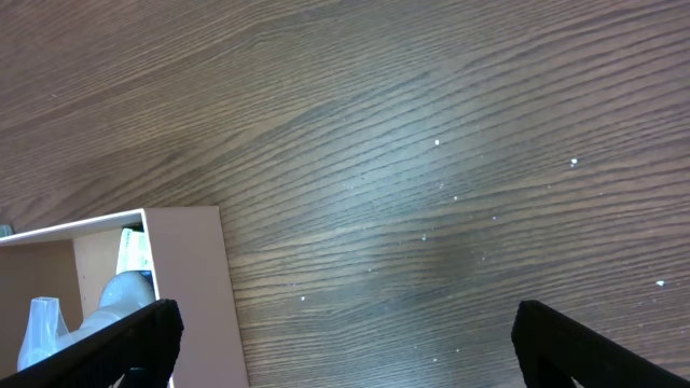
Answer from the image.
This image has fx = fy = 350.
The box at pixel [58, 259], relative to the gripper: left side or right side?
left
How far does the TCP still need to travel forward to reach the level of the box at pixel [58, 259] in centimeters? Leave out the unit.
23.2
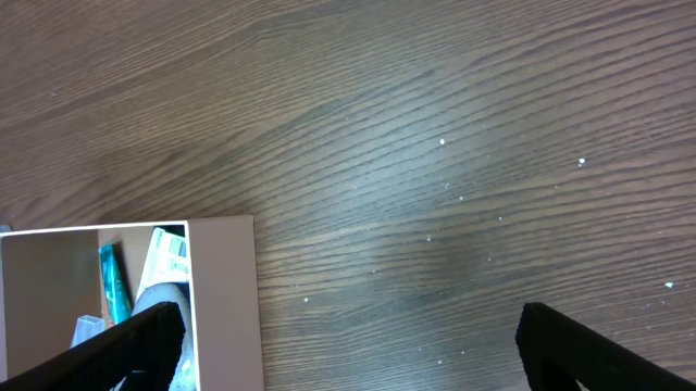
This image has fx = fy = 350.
The box at pixel [51, 289], relative to the gripper: left side or right side?
left
How far does the TCP still need to travel forward to reach the level of the box at pixel [51, 289] in centimeters? Leave out the unit.
20.1
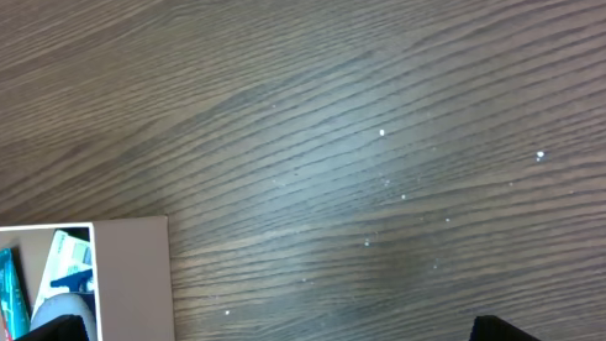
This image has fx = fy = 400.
The green soap packet at pixel [8, 284], relative to the gripper: left side or right side?
left
How far does the TCP still need to travel forward to reach the level of the green soap packet at pixel [8, 284] in centimeters? Leave out the unit.
21.7
